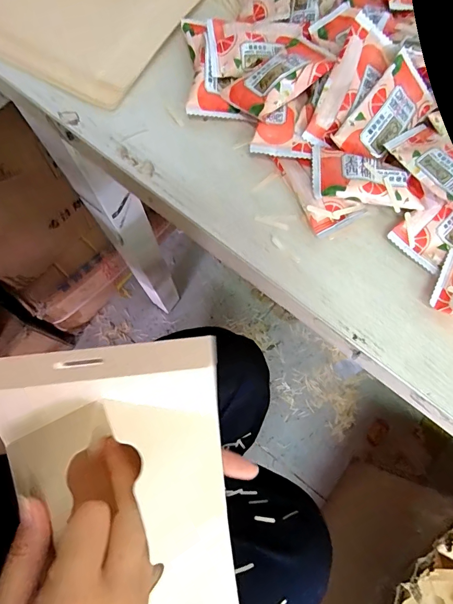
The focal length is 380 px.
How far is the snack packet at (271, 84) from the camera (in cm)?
23.5
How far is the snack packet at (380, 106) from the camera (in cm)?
22.8
